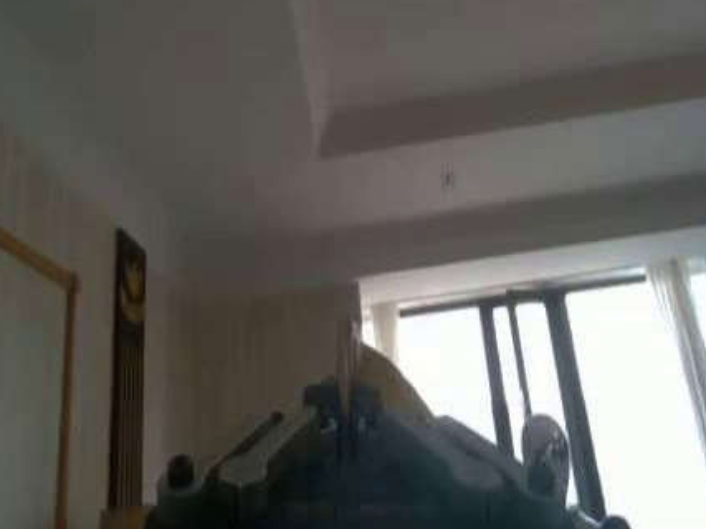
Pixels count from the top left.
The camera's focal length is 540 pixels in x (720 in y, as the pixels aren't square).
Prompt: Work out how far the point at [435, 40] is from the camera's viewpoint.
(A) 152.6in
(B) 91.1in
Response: B

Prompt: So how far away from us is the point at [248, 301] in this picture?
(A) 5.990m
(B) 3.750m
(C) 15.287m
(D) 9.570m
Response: B

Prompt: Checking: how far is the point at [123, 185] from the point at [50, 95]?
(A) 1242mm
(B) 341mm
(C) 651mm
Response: C

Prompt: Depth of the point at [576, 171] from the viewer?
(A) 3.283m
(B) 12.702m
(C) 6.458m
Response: A

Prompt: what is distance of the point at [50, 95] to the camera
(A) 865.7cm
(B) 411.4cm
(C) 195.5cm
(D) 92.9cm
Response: C

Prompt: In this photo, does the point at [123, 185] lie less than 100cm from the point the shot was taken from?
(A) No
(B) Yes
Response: A

